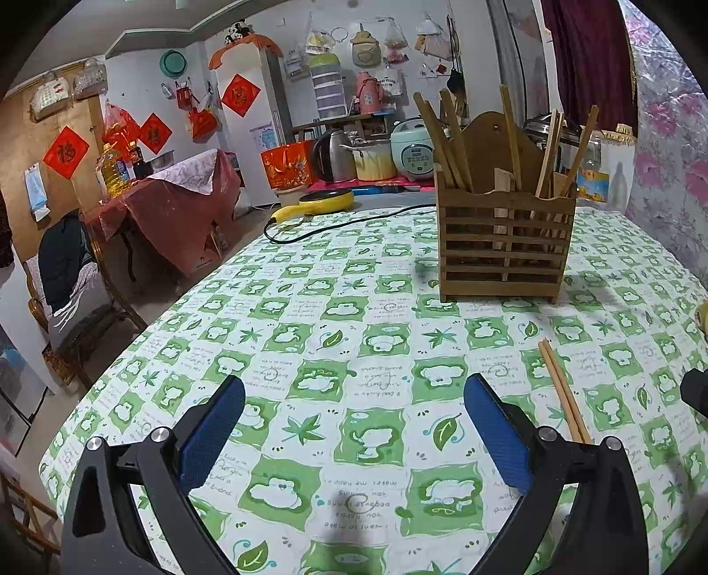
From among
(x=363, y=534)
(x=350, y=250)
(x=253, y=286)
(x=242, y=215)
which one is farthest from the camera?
(x=242, y=215)

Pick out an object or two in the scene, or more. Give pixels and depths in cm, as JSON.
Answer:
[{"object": "table", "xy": [354, 336], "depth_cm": 25.0}, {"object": "wooden slatted holder", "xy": [504, 239], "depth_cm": 22.8}]

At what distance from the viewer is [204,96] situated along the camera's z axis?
1.912m

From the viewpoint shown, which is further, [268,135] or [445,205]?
[268,135]

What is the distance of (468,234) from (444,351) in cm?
11.1

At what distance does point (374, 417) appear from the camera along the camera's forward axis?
174 mm

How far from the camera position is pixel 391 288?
1.021ft

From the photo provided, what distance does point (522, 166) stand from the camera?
0.230 meters

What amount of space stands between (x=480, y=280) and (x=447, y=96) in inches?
7.04

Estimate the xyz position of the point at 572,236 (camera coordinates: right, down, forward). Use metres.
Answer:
(0.403, -0.121, 0.375)

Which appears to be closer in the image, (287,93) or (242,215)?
(287,93)

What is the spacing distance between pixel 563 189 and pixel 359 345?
25.2 cm

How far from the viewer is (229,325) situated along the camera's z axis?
0.289 meters

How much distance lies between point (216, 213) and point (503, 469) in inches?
77.41

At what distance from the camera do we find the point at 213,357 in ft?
0.797

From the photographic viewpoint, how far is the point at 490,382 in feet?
0.594

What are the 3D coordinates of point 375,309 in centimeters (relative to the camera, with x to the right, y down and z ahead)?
(2.1, 0.8, 28.0)

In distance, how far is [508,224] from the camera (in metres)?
0.219
